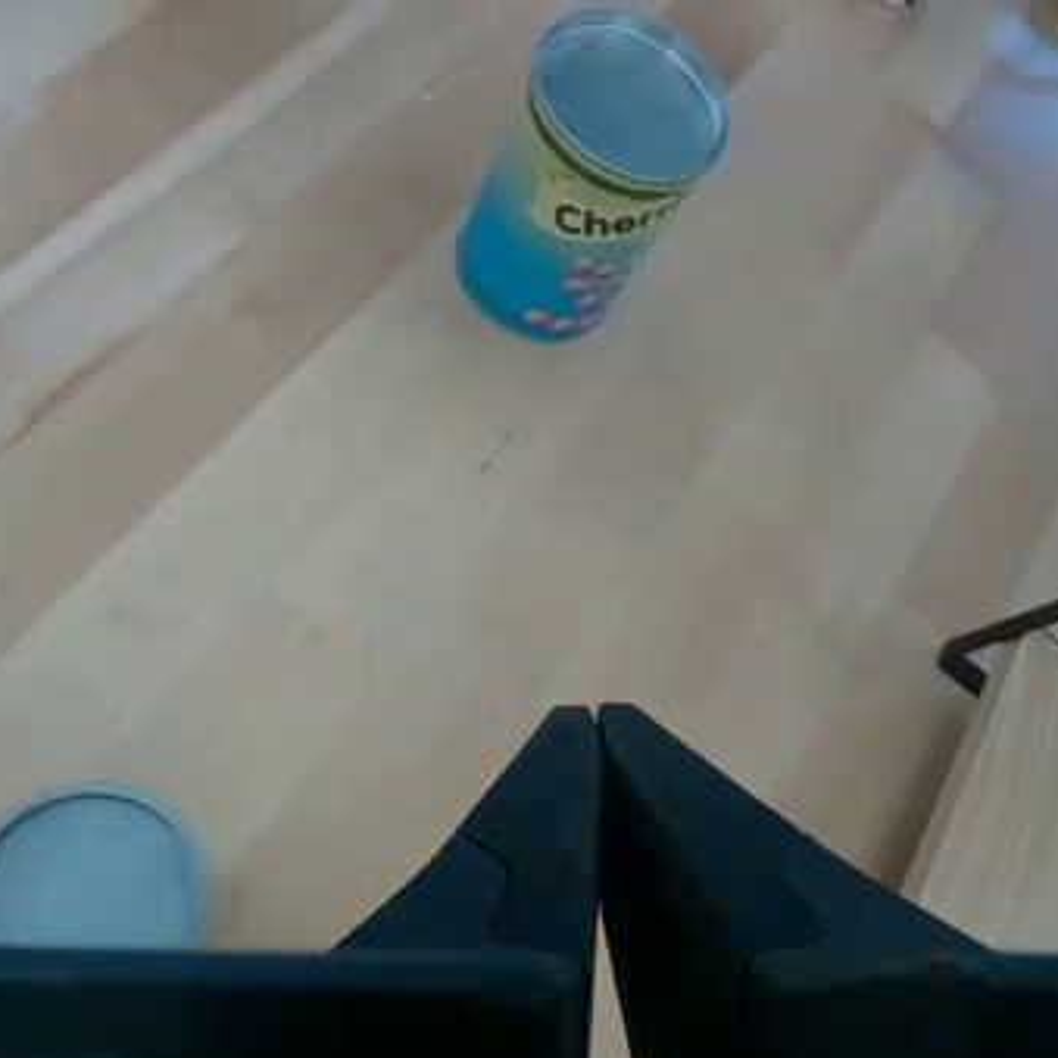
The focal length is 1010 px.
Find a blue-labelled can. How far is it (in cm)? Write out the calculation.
Position in the image: (610, 151)
Edges: (504, 143), (671, 212)
Span in the image = sqrt((671 - 504)**2 + (212 - 143)**2) = 181 px
True span ~ 5.9 cm
Depth = focal length * true span / span in the image = 1010 * 5.9 / 181 = 32.9 cm
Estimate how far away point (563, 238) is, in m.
0.340
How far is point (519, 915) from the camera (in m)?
0.061
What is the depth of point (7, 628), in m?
0.309
